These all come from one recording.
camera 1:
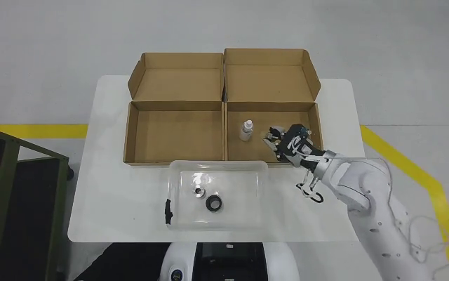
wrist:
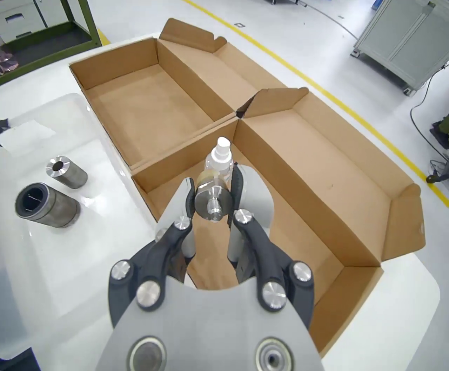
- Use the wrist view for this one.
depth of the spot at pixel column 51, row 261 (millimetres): 239
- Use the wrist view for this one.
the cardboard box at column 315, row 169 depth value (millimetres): 292
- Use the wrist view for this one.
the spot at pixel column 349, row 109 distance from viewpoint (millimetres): 1474
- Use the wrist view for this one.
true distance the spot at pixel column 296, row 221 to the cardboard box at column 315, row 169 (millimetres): 100
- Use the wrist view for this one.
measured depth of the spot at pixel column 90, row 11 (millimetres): 671
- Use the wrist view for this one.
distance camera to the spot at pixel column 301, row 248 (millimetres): 281
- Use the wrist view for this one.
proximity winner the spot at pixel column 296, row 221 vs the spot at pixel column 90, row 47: spot at pixel column 296, row 221
